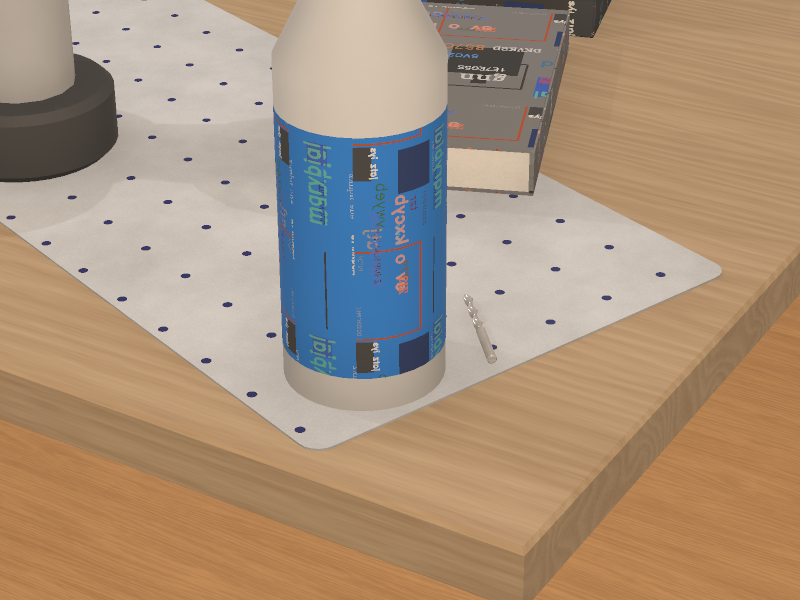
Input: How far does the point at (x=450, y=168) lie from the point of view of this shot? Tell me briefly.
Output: 37.4 inches from the camera.
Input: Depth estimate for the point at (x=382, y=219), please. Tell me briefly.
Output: Somewhere near 29.4 inches.
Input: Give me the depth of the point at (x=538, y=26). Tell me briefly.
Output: The point at (x=538, y=26) sits about 42.2 inches away.
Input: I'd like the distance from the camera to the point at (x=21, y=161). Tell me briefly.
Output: I'd say 37.6 inches.
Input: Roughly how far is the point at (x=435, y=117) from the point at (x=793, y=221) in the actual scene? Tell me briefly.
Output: About 10.0 inches.
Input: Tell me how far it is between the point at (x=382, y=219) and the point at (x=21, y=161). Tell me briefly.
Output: roughly 10.8 inches
